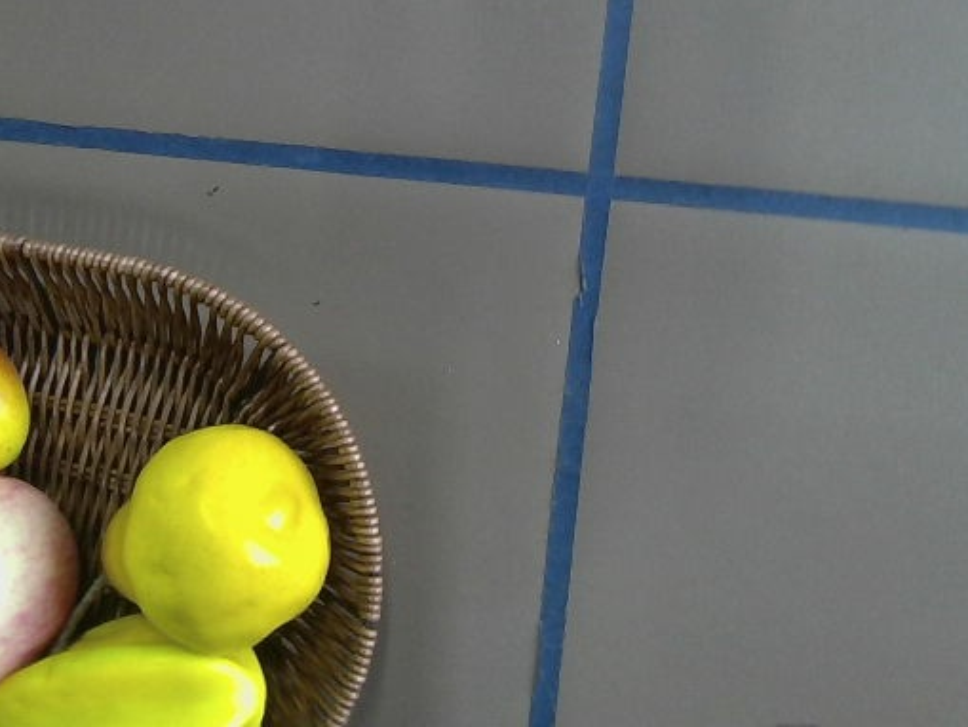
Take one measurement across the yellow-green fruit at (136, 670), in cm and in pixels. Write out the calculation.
True size: about 8.3 cm
Endpoints: (19, 670), (261, 670)
Size in pixels = 261 - 19 = 242 px
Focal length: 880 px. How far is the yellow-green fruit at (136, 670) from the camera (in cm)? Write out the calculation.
Distance from the camera = focal length * true size / size in pixels = 880 * 8.3 / 242 = 30.2 cm
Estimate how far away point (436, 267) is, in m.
0.36
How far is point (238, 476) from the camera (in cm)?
30.0
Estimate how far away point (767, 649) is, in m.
0.34
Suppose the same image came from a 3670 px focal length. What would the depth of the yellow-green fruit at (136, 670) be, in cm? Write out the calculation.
Distance from the camera = focal length * true size / size in pixels = 3670 * 8.3 / 242 = 125.9 cm
